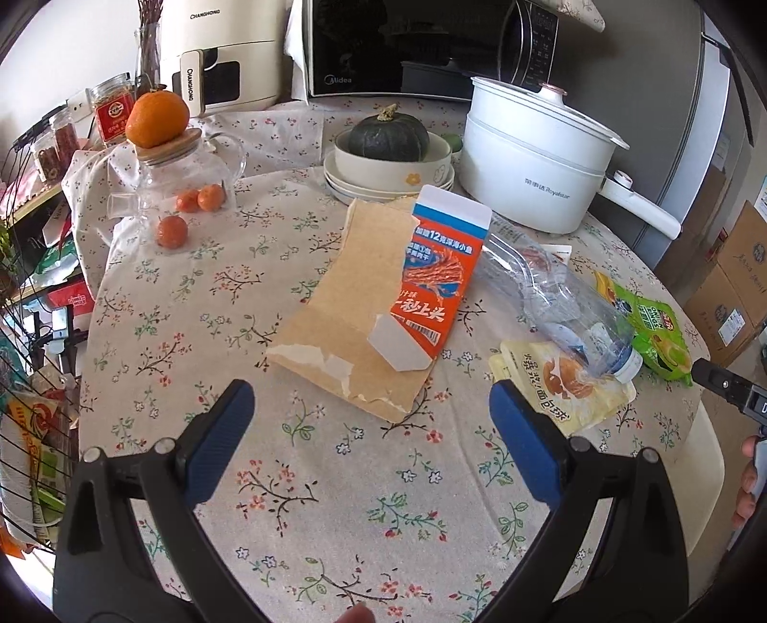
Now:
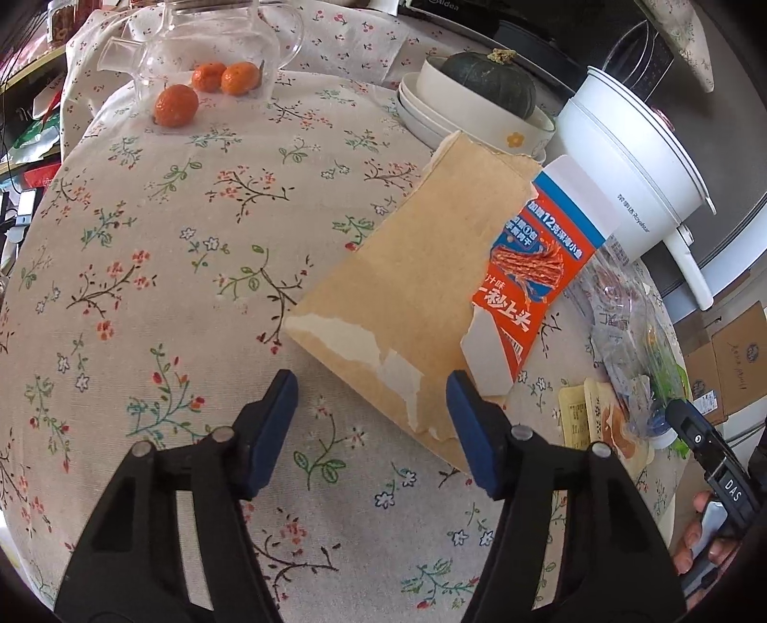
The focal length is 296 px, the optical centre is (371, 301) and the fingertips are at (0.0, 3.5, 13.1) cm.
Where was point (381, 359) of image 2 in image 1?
[324, 360]
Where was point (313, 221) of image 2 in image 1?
[279, 291]
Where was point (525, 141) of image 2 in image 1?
[422, 176]
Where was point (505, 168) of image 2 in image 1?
[394, 212]
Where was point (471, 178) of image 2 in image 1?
[375, 227]
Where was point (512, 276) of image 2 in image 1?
[424, 285]
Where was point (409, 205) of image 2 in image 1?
[338, 262]
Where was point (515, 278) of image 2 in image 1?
[426, 286]
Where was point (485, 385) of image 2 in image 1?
[399, 364]
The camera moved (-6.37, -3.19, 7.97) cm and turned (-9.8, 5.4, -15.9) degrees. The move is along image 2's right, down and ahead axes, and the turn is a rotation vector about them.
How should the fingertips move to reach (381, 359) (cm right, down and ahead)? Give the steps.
Match in image 1: (324, 360)
Lens distortion: small
Without the rotation = (324, 360) rotated by (9.8, -5.4, 15.9) degrees = (289, 291)
Disparity in x = 289 - 381 = -92 px
Pixels from centre = 289 - 371 = -82 px
Depth = (focal length * move right - pixels from centre * move ahead) / disparity = (296 * (-6.37) - (-82) * 7.97) / (-92) = (-1885.52 - (-653.54)) / (-92) = -1231.98 / (-92) = 13.4 cm
Right of the camera = (x - centre x) * depth / focal length = (381 - 371) * 13.4 / 296 = 0.5 cm
Down from the camera = (y - centre y) * depth / focal length = (359 - 301) * 13.4 / 296 = 2.6 cm
From the fingertips = (right, down, depth) - fingertips = (0.5, 2.6, 13.4) - (0.0, 3.5, 13.1) = (0.5, -0.9, 0.3) cm
Is that point where the fingertips would close? maybe
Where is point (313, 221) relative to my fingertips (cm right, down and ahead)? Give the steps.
Match in image 1: (279, 291)
Lens distortion: too large to triangulate
Estimated depth: about 17.0 cm
Right of the camera: about -3.4 cm
Down from the camera: about -4.8 cm
From the fingertips = (right, down, depth) - fingertips = (-3.4, -4.8, 17.0) - (0.0, 3.5, 13.1) = (-3.4, -8.3, 3.9) cm
Is that point where the fingertips would close? no
